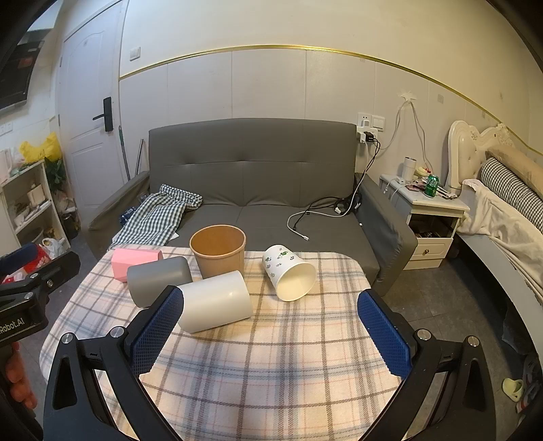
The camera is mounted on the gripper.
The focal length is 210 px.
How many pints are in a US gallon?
Eight pints
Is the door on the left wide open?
No, it's closed.
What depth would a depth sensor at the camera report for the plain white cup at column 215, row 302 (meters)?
0.25
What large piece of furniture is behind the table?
Sofa
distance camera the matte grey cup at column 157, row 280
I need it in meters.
0.28
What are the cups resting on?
They are on a table covered with a plaid cloth.
